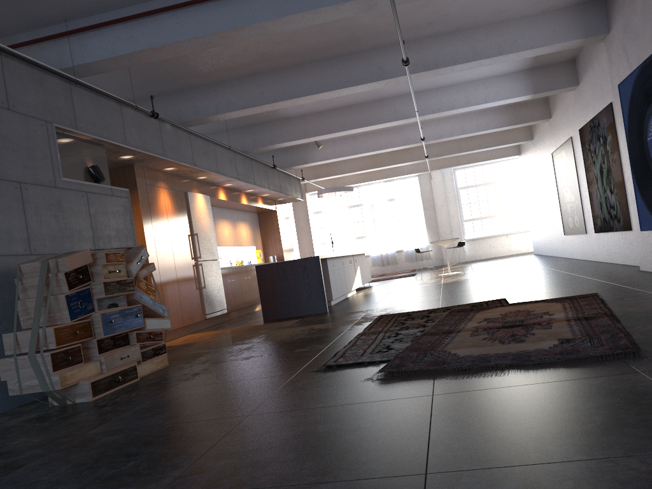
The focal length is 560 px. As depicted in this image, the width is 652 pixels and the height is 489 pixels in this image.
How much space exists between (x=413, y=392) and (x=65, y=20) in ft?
19.1

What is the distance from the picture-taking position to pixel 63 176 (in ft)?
20.2

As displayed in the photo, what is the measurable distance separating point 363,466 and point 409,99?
33.2 ft

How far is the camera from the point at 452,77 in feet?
35.5

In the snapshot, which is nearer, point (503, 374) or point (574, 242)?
point (503, 374)

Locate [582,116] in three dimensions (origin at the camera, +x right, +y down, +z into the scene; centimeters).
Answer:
(454, -275, 1103)

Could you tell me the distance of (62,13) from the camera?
20.3 ft

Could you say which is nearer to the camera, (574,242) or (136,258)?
(136,258)

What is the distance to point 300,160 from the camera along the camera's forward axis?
1488 cm

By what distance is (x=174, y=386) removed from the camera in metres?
4.71

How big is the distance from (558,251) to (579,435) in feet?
46.1

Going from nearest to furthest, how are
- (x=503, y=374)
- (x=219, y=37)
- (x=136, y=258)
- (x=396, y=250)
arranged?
(x=503, y=374)
(x=136, y=258)
(x=219, y=37)
(x=396, y=250)

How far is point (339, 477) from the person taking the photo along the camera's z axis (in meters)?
2.19

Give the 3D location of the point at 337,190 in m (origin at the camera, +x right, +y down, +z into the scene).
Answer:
(-0.33, -1.79, 15.09)

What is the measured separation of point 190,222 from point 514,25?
6163 mm

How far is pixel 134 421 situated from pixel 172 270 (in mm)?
5608

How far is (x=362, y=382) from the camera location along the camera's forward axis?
376 cm

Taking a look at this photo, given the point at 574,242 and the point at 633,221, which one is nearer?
the point at 633,221

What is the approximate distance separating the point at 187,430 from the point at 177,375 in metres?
2.16

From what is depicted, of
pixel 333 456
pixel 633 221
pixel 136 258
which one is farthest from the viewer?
pixel 633 221

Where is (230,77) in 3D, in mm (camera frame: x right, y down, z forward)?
(-1904, -2847, 8945)

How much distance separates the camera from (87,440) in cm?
337

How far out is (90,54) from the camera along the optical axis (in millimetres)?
6343
